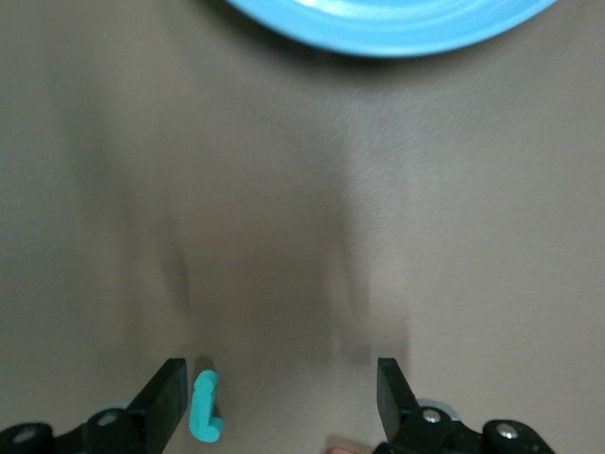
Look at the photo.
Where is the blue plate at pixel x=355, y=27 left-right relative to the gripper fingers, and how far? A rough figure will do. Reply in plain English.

Taken left-right from the claw, the blue plate at pixel x=355, y=27 is located 3 cm to the right.

